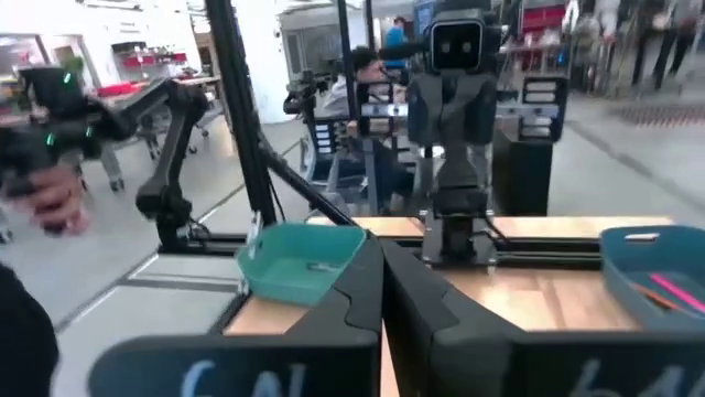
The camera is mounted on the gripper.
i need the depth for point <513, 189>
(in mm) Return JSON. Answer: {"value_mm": 2360}
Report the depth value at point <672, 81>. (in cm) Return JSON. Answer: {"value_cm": 470.8}
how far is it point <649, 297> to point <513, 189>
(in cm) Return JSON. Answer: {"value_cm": 198.7}
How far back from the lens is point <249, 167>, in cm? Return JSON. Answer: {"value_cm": 64.1}
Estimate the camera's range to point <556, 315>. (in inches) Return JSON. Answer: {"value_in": 19.5}
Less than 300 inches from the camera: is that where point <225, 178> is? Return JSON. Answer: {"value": true}
